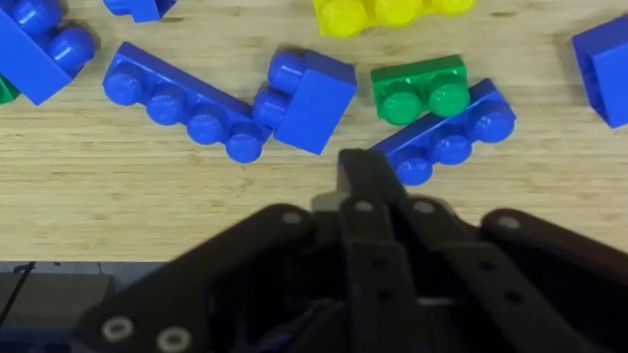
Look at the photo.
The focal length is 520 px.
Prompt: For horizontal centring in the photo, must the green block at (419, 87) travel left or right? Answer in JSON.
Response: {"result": "left"}

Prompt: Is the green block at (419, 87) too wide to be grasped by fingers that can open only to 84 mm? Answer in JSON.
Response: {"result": false}

